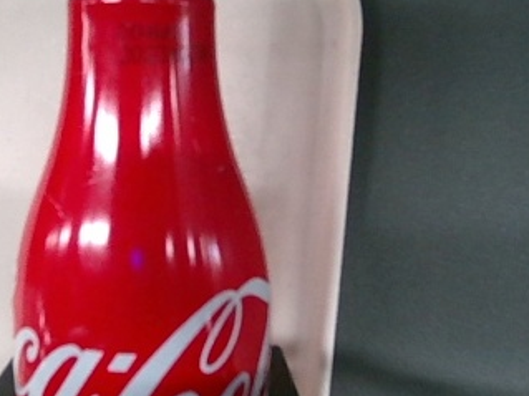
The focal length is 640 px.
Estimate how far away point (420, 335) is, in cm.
17.6
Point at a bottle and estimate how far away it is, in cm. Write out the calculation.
Location: (143, 289)
Opposite edges: (32, 210), (251, 210)
Apparent size = 251 − 32 = 219 px
Physical size ≈ 3.9 cm
Depth = focal length × physical size / apparent size = 640 × 3.9 / 219 = 11.4 cm
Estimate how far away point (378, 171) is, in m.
0.180
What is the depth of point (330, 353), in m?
0.181
